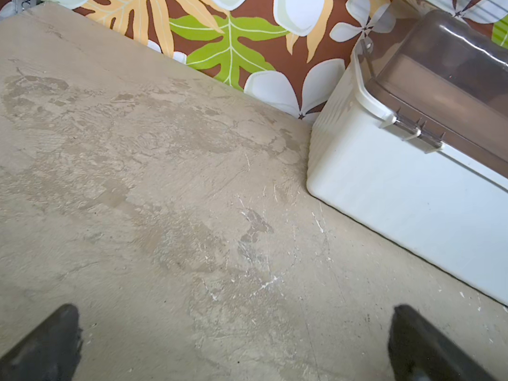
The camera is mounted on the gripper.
The Euclidean distance from the gripper fingertips to the brown lid located at (x=438, y=72) is 29 cm.
